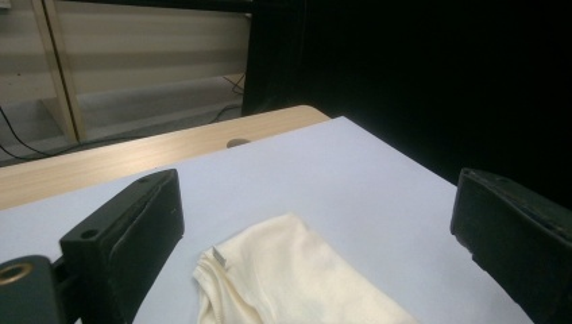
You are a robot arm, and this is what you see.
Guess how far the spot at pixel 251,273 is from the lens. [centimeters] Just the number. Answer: 28.2
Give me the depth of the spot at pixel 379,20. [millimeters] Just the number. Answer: 1072
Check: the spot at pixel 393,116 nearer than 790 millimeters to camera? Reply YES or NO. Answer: NO.
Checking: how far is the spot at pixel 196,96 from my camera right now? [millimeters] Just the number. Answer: 1941
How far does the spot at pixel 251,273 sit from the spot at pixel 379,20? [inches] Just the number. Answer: 42.4
